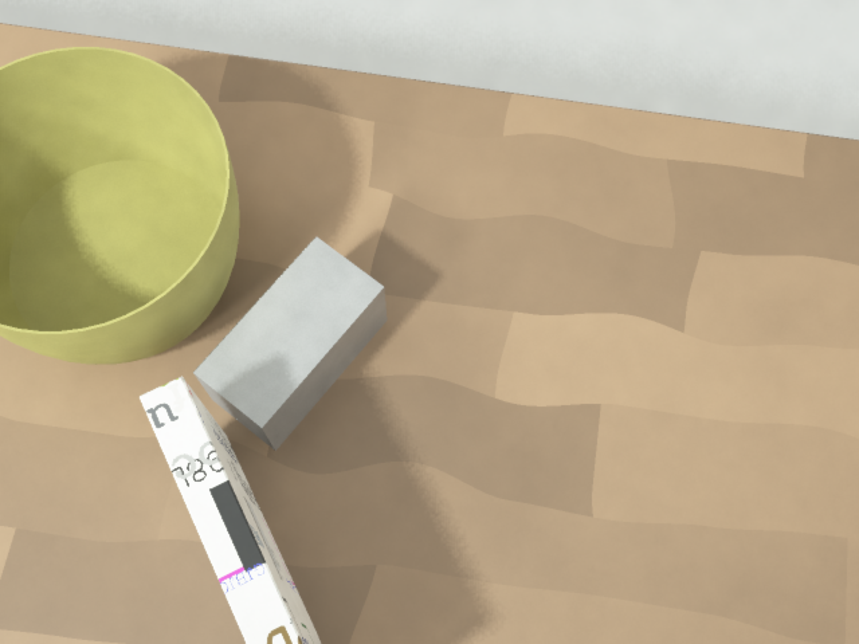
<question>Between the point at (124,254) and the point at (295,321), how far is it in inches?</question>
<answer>4.8 inches</answer>
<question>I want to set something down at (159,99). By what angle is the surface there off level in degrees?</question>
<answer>85°</answer>
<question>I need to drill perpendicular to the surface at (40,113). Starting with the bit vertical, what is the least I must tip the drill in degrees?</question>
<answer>83°</answer>
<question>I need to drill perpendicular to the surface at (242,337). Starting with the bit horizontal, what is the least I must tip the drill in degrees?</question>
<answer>90°</answer>
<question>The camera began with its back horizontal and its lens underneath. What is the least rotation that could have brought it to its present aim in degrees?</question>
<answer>20°</answer>
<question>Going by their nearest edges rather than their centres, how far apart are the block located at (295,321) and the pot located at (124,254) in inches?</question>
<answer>0.8 inches</answer>
